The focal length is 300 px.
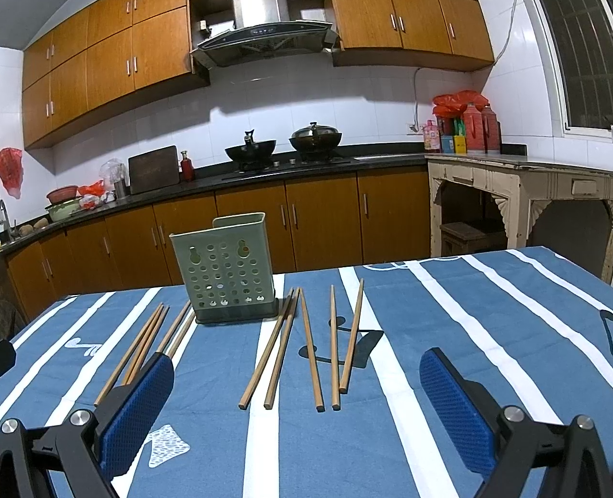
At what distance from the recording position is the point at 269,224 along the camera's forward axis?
157.9 centimetres

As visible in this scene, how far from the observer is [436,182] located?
54.50 inches

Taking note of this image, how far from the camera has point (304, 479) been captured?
0.580ft

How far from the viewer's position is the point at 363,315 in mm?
403

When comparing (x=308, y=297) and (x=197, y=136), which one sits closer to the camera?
(x=308, y=297)

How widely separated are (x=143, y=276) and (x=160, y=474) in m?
1.713

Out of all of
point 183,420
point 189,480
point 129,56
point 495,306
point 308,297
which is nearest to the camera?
point 189,480

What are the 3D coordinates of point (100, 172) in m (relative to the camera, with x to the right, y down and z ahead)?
(-1.638, -0.641, 1.904)

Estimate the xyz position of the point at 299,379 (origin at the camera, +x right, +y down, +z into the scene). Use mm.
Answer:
(-7, 138, 293)

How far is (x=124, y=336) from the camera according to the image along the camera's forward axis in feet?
1.297

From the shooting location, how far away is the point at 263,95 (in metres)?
1.877

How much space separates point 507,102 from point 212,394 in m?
2.260

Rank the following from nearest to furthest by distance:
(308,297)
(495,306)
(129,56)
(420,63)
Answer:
(495,306) < (308,297) < (129,56) < (420,63)

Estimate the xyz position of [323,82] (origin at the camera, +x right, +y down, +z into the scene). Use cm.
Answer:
(12.9, -117.9, 186.1)

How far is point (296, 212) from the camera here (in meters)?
1.563

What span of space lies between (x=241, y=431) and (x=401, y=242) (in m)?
1.541

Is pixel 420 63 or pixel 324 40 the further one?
pixel 420 63

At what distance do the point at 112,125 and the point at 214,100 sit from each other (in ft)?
2.921

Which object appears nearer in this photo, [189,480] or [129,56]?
[189,480]

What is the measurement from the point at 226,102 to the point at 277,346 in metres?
1.993

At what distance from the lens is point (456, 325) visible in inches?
13.59

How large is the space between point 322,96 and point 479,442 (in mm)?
2154

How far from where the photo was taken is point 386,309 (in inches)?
16.11
